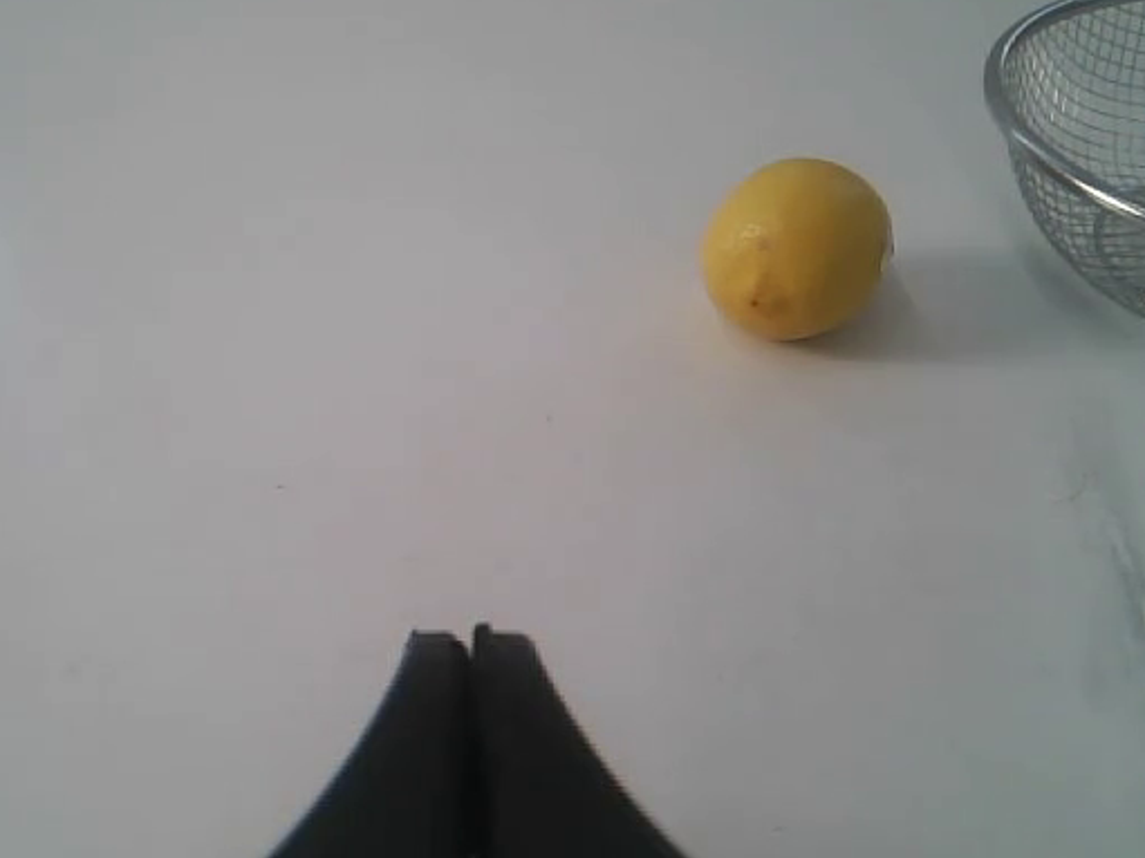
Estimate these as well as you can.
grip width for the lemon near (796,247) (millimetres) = 57
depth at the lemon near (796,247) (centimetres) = 33.6
